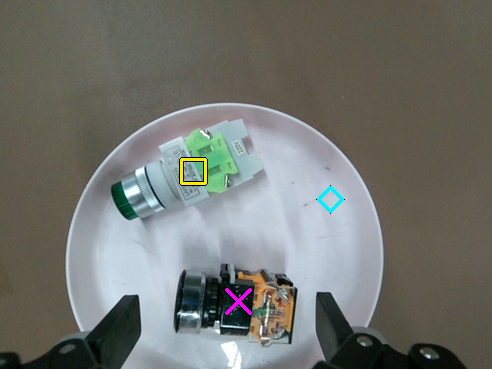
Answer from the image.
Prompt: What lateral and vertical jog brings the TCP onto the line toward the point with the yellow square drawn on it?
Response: left 1.9 centimetres; up 7.1 centimetres

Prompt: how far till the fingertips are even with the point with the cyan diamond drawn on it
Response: 3.3 centimetres

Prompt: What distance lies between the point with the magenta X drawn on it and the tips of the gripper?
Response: 0.5 centimetres

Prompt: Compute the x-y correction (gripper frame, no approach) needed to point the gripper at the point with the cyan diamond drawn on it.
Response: right 6.3 centimetres; up 5.2 centimetres

